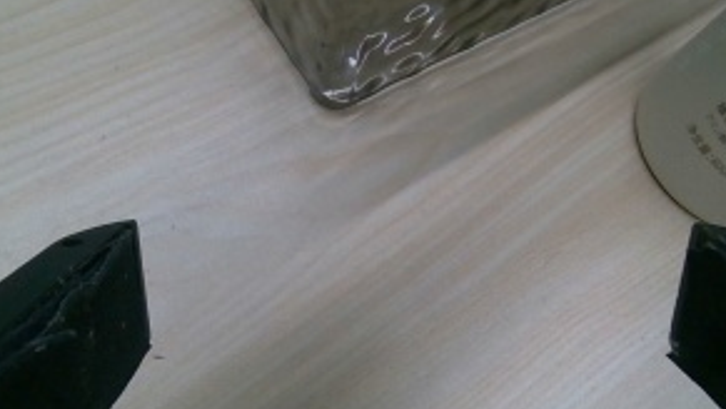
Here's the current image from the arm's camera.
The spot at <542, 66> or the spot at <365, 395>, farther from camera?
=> spot at <542, 66>
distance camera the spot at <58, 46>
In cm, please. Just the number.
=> 18.9
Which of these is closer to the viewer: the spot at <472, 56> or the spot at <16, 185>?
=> spot at <16, 185>
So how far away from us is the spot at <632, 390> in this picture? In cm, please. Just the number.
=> 17.7
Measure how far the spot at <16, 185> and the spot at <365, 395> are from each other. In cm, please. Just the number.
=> 12.8
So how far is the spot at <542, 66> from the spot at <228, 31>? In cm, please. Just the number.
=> 12.4
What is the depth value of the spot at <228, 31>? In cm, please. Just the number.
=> 20.2
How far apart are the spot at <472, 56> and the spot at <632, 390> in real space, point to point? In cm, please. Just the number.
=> 13.4
